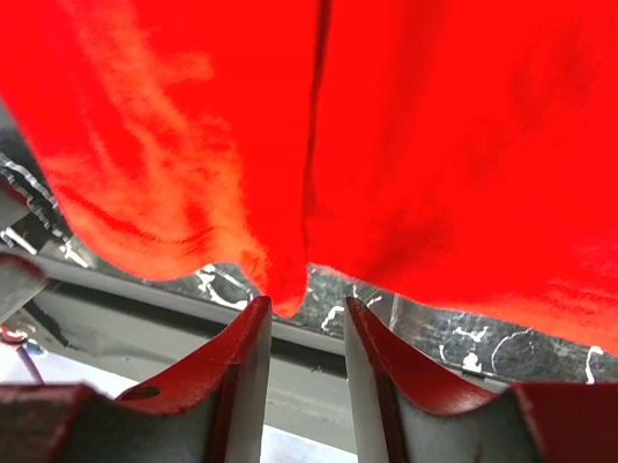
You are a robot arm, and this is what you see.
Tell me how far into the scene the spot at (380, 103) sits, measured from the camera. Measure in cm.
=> approximately 10.1 cm
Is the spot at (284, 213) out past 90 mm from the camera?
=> yes
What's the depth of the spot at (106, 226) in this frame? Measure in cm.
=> approximately 14.8 cm
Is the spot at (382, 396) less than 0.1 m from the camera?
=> yes
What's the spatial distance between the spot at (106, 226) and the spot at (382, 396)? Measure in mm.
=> approximately 113 mm
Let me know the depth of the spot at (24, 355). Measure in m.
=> approximately 0.407 m
